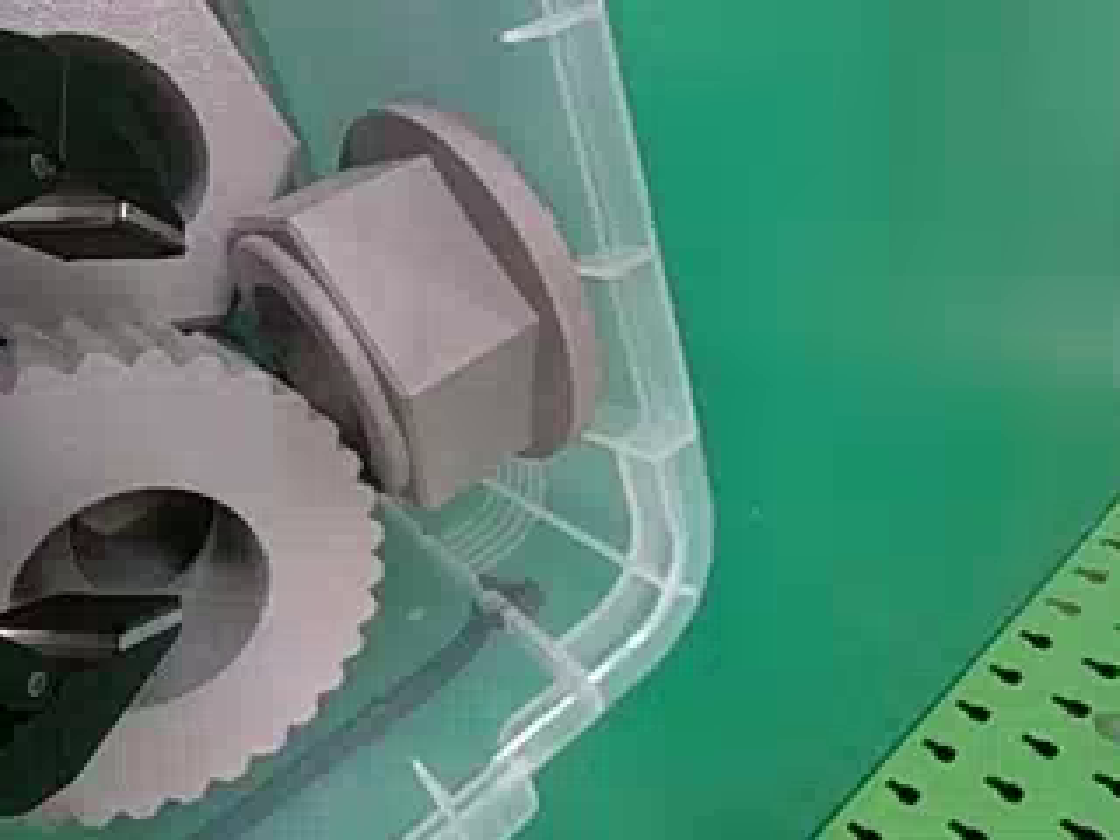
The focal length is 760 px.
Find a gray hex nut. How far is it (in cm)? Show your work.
Position in the image: (376, 229)
Opposite edges: (340, 177), (503, 459)
Span in the image = sqrt((503 - 340)^2 + (459 - 177)^2) = 326 px
True span: about 7.4 cm
Distance from the camera = focal length * true span / span in the image = 760 * 7.4 / 326 = 17.3 cm
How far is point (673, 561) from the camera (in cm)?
19.2
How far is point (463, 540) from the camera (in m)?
0.25
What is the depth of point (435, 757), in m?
0.18
